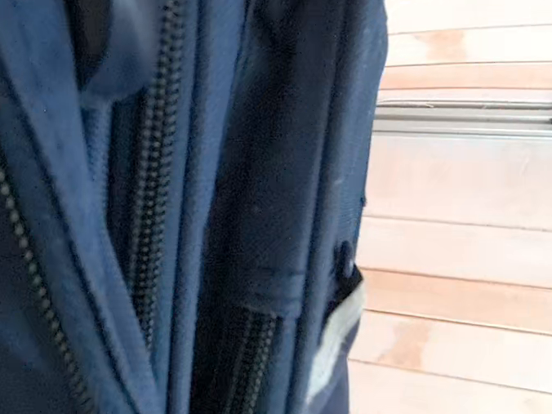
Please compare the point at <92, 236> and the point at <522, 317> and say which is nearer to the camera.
point at <92, 236>
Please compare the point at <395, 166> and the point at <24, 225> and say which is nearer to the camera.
point at <24, 225>
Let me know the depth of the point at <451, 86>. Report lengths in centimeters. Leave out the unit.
82.5
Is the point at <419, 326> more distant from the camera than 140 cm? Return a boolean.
false
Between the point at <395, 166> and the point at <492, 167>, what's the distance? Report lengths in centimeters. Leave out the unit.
12.4
